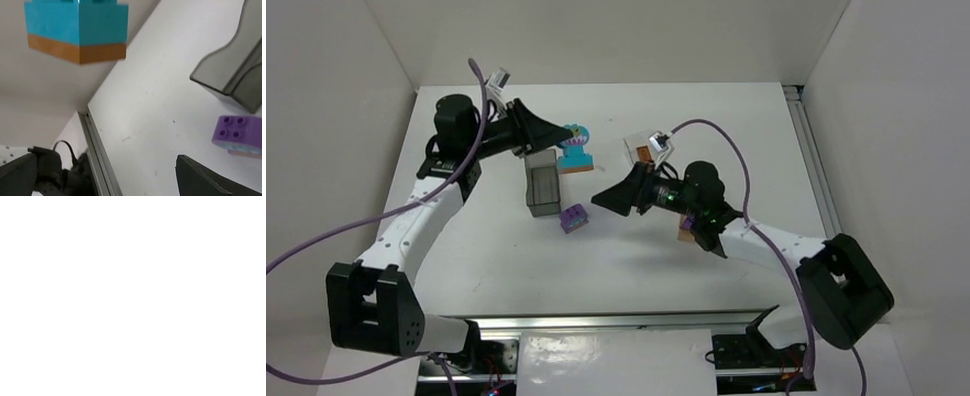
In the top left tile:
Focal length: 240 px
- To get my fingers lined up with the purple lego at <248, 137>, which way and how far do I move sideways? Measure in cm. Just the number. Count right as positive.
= 14
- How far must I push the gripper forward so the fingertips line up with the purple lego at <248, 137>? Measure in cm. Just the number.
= 7
